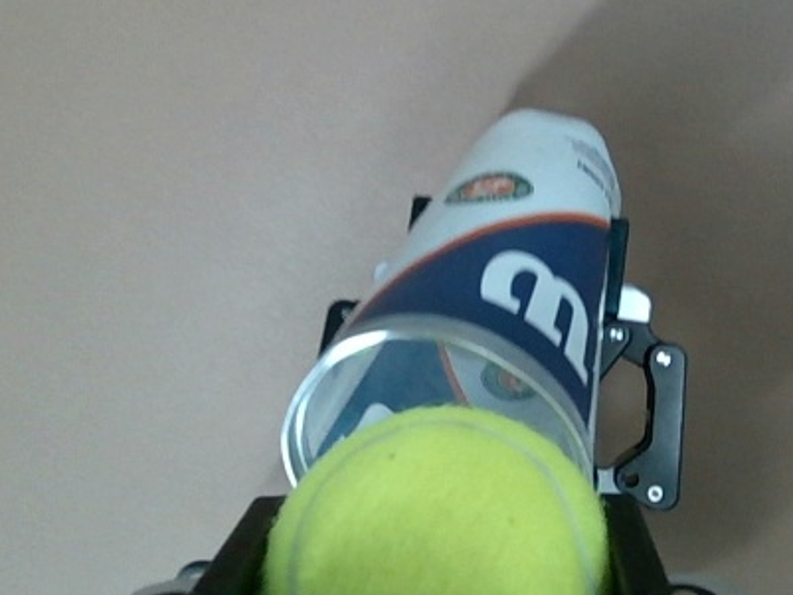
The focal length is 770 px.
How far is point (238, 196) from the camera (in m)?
0.393
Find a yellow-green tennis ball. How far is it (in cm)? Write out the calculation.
Position in the image: (436, 574)
Endpoints: (265, 562), (606, 562)
Size in the image = 606 - 265 = 341 px
Actual size: about 5.6 cm
Depth = focal length * actual size / size in the image = 770 * 5.6 / 341 = 12.6 cm
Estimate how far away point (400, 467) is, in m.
0.128
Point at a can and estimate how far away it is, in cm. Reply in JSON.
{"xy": [483, 313], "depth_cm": 16.9}
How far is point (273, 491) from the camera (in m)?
0.476
